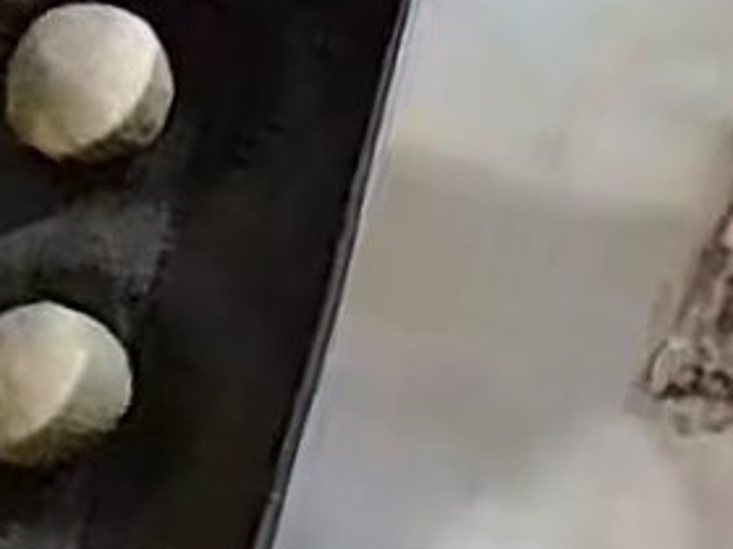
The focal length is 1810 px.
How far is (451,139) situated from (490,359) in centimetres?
7.7

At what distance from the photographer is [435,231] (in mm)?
571

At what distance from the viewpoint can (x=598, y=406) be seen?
1.817ft

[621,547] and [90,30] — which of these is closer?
[621,547]

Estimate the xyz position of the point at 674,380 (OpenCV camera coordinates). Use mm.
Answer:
(96, 33, 562)

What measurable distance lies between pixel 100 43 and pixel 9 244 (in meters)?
0.072

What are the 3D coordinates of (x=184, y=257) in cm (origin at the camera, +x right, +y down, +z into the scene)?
(-5.9, -0.5, 58.5)

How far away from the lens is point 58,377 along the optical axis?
526 millimetres

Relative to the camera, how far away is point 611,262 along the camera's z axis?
0.580 meters

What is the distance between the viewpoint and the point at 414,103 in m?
0.590

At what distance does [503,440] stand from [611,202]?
0.094 metres

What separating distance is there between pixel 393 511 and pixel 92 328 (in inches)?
4.09

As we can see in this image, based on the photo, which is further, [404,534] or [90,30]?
[90,30]

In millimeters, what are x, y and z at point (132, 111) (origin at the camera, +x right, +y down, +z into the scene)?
(-75, -52, 582)

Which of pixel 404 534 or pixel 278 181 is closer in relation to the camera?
pixel 404 534

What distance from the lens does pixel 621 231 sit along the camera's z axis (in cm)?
58.6

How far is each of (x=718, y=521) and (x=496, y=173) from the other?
13.2 centimetres

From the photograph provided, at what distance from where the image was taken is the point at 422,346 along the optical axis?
552 mm

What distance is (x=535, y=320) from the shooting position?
1.855ft

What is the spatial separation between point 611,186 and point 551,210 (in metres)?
0.024

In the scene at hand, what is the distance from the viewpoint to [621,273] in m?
0.579
